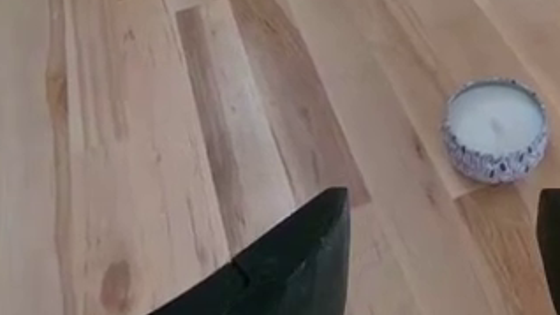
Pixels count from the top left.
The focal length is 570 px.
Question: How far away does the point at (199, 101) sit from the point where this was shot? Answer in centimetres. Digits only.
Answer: 42.6

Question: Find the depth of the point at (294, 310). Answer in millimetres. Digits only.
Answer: 70

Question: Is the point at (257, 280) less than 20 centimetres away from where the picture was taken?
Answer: Yes.

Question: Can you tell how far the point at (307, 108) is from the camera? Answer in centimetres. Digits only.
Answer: 39.9

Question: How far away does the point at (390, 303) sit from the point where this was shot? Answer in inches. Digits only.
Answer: 12.2

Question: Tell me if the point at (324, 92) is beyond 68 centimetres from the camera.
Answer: No.

